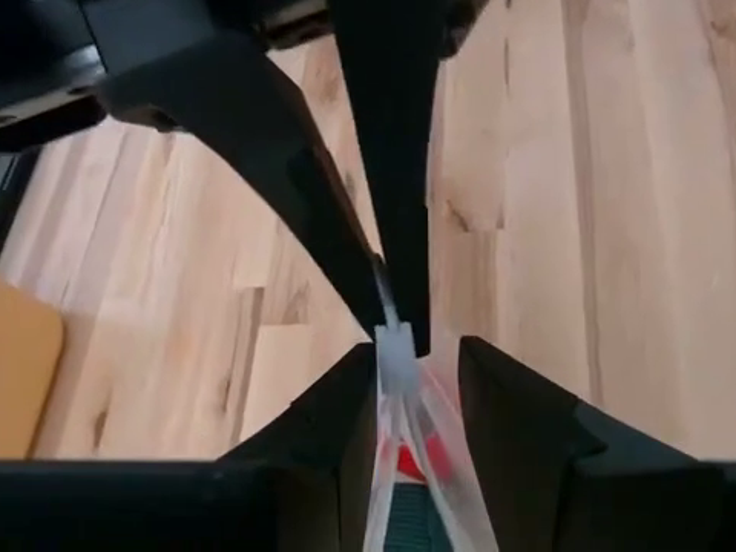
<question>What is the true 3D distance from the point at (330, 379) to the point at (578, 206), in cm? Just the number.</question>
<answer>27.4</answer>
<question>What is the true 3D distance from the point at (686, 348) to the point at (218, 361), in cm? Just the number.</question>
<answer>30.2</answer>
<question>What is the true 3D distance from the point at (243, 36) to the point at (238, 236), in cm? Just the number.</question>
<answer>33.7</answer>
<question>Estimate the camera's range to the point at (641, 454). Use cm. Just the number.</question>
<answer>5.9</answer>
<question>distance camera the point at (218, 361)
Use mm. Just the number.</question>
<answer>371</answer>
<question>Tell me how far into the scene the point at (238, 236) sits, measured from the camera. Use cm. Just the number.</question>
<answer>41.2</answer>
